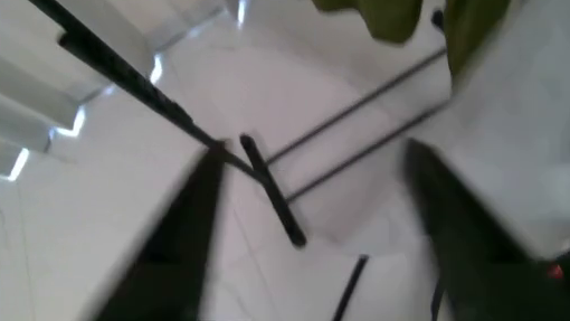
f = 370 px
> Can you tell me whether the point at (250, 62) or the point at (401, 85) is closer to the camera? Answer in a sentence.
I'd say the point at (401, 85).
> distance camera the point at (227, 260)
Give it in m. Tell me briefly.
Maybe 1.10 m.
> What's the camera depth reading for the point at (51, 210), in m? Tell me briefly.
Looks like 1.38 m.
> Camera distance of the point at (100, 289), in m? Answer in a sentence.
It's roughly 1.18 m from the lens.
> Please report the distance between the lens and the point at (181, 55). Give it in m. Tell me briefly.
Approximately 1.44 m.
